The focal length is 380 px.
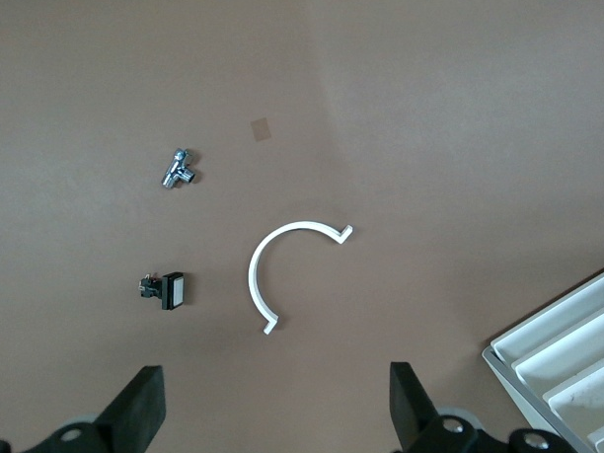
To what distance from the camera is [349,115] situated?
543 millimetres

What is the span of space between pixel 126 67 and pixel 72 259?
0.298 metres

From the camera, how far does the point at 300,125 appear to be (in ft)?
1.796

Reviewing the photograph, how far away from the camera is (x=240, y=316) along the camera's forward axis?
57.8cm

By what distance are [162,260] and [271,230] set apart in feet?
0.566

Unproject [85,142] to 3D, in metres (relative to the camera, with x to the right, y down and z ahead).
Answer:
(-0.321, -0.124, 0.564)

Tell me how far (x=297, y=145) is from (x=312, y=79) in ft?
0.311

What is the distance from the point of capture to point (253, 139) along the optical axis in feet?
1.812

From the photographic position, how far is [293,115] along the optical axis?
21.51 inches

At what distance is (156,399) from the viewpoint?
0.145 m

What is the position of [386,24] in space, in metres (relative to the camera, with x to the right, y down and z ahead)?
(0.117, -0.281, 0.529)

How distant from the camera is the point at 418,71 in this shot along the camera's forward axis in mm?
533

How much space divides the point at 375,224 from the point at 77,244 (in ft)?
1.477

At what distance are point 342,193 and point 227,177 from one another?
170 mm

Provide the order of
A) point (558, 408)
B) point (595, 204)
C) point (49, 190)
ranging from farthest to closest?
point (49, 190), point (595, 204), point (558, 408)

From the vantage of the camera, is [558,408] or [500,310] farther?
[500,310]

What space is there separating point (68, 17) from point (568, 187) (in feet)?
2.482

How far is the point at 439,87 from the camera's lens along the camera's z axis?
53.3 cm

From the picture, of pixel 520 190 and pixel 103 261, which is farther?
pixel 103 261

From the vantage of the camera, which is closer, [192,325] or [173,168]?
[173,168]

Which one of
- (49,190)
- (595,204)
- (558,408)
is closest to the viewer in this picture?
(558,408)

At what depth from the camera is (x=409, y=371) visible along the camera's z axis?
13.9 centimetres

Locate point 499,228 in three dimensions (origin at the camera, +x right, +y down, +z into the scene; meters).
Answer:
(0.285, 0.003, 0.547)
